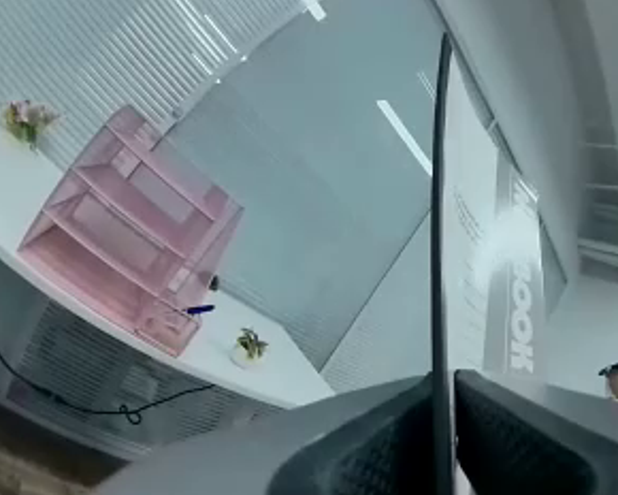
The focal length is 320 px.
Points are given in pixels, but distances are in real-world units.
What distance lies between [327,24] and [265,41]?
259 millimetres

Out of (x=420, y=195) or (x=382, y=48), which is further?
(x=420, y=195)

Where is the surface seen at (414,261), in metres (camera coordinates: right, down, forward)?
(0.528, 0.080, 1.602)

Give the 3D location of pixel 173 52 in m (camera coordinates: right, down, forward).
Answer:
(-0.473, -0.589, 0.973)

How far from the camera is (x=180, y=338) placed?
1.986ft

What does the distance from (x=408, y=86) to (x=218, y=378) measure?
132.3 cm

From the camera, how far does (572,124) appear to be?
1.92 m

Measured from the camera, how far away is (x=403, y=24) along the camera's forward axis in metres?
1.21

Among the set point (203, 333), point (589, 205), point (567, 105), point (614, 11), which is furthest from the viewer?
point (589, 205)

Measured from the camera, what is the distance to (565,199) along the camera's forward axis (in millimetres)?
2140

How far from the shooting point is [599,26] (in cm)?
122.7

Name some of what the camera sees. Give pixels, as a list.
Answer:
- pink organizer (120, 222)

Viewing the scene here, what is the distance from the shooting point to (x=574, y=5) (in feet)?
4.30

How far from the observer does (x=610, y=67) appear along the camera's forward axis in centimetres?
137.2

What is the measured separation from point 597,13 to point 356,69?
1806mm

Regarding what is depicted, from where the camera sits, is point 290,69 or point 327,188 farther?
point 327,188

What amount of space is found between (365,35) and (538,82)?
1.40 meters

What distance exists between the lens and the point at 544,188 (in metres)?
1.95
